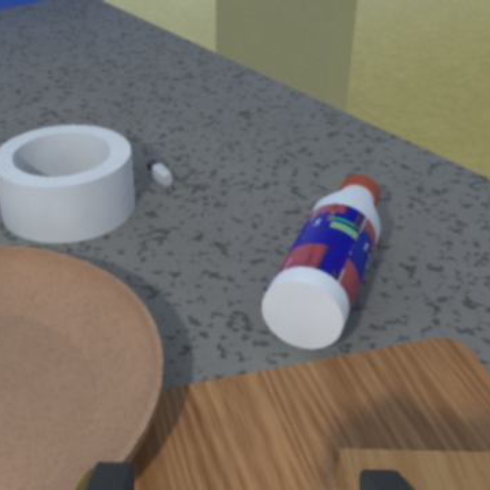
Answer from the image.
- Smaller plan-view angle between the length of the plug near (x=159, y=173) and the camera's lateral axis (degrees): 58
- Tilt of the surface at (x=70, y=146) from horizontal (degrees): 90
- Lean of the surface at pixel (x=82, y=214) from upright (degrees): 0
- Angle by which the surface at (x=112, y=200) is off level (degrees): 90
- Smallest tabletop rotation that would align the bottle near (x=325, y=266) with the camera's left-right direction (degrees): 70
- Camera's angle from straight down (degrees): 56
